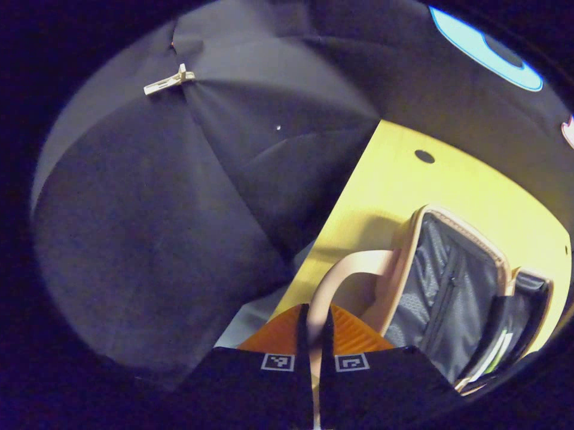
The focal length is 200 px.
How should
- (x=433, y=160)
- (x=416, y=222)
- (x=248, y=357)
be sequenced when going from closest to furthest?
(x=248, y=357) < (x=416, y=222) < (x=433, y=160)

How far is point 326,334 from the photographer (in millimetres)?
86

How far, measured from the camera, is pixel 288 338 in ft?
0.268

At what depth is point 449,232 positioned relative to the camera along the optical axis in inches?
7.20

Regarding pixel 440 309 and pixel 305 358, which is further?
pixel 440 309

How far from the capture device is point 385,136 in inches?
17.44

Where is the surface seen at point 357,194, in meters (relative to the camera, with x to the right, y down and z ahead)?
(0.129, -0.044, 0.332)

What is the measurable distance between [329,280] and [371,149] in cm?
40.8

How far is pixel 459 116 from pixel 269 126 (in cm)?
49.4

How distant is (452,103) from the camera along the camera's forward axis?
0.243m

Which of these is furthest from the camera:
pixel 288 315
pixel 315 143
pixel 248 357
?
pixel 315 143

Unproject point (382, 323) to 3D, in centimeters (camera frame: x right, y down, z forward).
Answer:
(7.5, 10.3, 11.9)

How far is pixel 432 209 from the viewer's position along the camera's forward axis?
0.175 metres

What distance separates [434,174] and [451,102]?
8.91 inches

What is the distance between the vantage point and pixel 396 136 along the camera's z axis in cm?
44.0

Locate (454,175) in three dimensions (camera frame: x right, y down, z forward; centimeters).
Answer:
(40.7, -11.6, 32.9)

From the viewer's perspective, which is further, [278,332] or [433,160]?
[433,160]

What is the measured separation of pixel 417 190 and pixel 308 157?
1.057 ft

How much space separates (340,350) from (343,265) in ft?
0.289

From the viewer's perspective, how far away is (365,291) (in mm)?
193

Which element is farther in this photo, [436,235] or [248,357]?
[436,235]

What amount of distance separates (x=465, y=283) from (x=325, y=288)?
21.6 cm

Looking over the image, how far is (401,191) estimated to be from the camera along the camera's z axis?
32.5 cm
